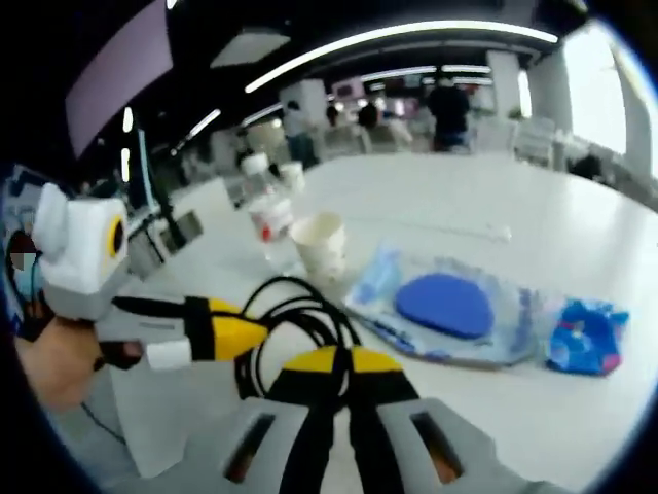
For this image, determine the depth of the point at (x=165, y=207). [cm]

57.8 cm

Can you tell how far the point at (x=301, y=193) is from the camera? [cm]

65.5 cm

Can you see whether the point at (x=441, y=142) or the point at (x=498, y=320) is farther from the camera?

The point at (x=441, y=142)

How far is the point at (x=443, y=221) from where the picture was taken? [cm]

36.0 cm

